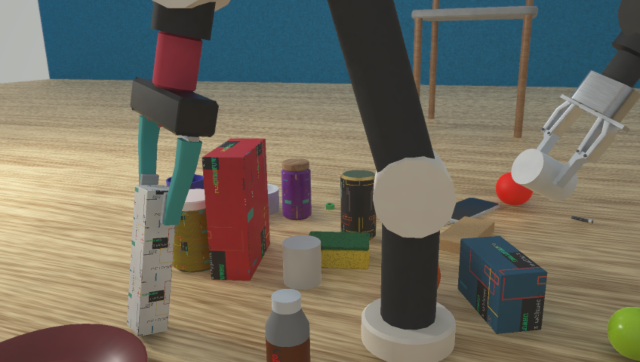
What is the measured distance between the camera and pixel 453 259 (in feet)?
2.84

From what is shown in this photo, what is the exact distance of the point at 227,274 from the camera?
2.629ft

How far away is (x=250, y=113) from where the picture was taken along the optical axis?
8.670 ft

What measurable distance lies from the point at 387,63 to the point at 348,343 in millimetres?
338

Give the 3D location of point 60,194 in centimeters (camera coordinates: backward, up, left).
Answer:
(-127.3, -3.4, 63.9)

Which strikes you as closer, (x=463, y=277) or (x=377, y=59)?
(x=377, y=59)

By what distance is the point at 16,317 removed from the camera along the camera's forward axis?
70.4 centimetres

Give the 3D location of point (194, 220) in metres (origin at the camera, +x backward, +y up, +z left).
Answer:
(-0.805, -0.062, 0.196)

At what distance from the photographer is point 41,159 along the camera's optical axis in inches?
65.66

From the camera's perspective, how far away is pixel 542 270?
0.64m

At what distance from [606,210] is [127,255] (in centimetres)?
96.5

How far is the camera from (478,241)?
72.9cm

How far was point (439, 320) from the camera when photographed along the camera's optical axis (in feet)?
2.02

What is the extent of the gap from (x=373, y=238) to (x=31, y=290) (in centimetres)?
57.0

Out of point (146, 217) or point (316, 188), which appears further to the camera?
point (316, 188)

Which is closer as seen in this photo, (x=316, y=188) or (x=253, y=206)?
(x=253, y=206)

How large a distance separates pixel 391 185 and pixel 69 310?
0.49 m
